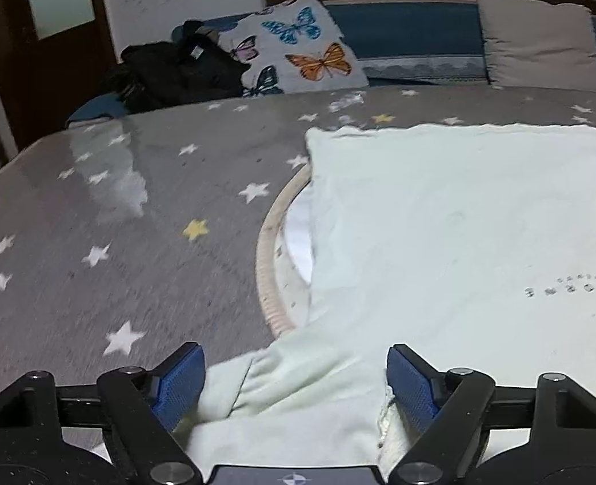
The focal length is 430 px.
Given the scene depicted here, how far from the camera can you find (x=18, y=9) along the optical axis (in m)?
1.85

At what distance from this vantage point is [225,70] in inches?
55.20

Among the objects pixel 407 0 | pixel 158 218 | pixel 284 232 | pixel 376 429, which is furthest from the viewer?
pixel 407 0

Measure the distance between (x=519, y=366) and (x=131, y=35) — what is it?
7.128ft

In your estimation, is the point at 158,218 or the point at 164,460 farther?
the point at 158,218

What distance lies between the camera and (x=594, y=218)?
250 millimetres

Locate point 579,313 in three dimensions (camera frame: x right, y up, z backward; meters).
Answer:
(0.148, -0.037, -0.186)

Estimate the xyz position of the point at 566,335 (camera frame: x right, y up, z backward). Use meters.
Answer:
(0.132, -0.045, -0.176)

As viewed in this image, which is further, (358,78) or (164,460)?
(358,78)

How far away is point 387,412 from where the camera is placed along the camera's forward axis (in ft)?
0.48

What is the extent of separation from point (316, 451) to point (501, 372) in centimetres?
9.0

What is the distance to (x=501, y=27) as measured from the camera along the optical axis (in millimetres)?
1468

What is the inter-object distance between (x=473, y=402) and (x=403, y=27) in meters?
1.85

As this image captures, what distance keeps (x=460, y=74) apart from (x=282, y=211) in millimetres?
1695

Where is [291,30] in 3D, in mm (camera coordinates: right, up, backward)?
(-23, 812, -1490)

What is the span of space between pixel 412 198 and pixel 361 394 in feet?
0.57

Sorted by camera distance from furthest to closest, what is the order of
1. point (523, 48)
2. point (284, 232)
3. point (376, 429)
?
point (523, 48), point (284, 232), point (376, 429)

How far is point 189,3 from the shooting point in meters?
1.74

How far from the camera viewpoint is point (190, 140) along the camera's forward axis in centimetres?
45.2

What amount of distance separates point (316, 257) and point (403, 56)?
1.70 m

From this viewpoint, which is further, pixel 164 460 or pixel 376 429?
pixel 376 429

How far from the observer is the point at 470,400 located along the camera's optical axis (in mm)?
84

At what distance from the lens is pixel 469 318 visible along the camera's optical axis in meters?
0.20
